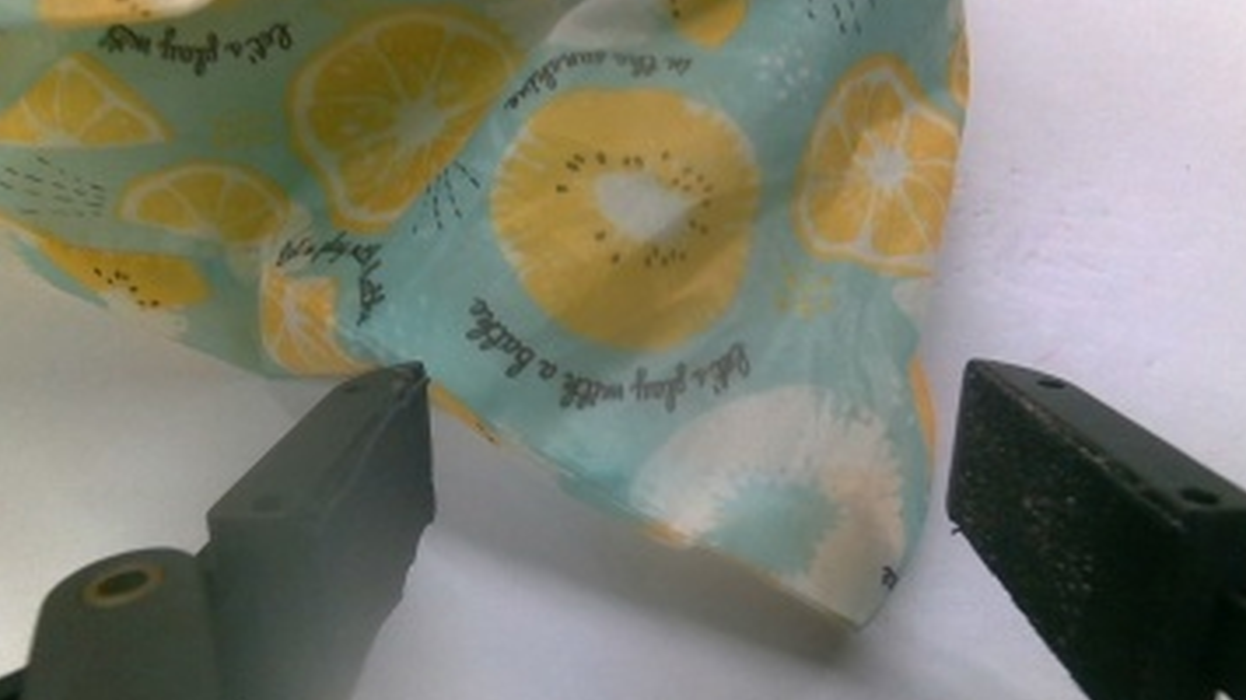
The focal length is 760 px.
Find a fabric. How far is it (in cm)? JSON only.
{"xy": [558, 166], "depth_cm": 12.9}
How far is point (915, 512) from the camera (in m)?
0.128
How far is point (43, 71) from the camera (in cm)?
13.3
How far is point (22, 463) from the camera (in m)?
0.179
